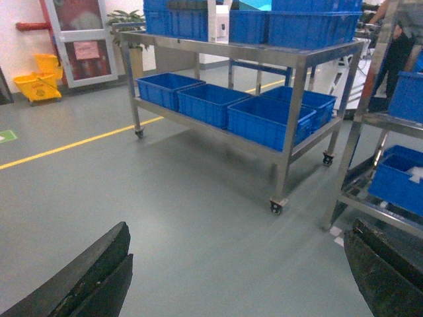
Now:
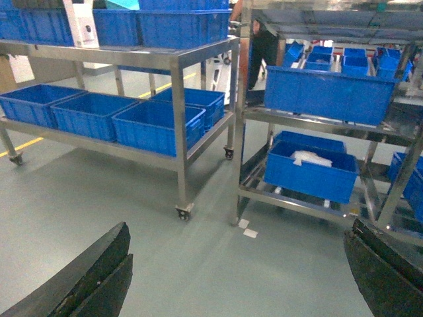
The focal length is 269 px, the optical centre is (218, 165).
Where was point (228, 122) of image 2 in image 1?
[334, 127]
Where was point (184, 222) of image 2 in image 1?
[274, 215]
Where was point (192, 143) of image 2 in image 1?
[297, 141]
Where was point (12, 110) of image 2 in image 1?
[145, 92]
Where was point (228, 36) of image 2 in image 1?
[354, 39]
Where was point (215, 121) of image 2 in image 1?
[321, 124]
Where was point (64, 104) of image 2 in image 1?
[187, 90]
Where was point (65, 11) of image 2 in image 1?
[207, 11]
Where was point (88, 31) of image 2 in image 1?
[223, 29]
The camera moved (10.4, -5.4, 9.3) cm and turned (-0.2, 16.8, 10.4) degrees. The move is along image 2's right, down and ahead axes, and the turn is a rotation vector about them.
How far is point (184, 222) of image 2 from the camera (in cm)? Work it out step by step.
In image 1: (274, 215)
Lens distortion: small
Without the rotation = (274, 215) rotated by (0.2, -16.8, -10.4) degrees = (203, 209)
Shift in x = 203 - 184 = 19 px
Pixels from centre = 203 - 218 = -15 px
Depth = (focal length · move right - pixels from centre · move ahead) / shift = (269 · 10.4 - (-15) · 9.3) / 19 = (2797.6 - (-139.5)) / 19 = 2937.1 / 19 = 154.6 cm
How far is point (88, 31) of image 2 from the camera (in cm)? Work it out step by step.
In image 1: (223, 29)
Lens distortion: small
Without the rotation = (223, 29) rotated by (0.2, -16.8, -10.4) degrees = (116, 29)
Shift in x = 116 - 88 = 28 px
Pixels from centre = 116 - 218 = -102 px
Depth = (focal length · move right - pixels from centre · move ahead) / shift = (269 · 10.4 - (-102) · 9.3) / 28 = (2797.6 - (-948.6)) / 28 = 3746.2 / 28 = 133.8 cm
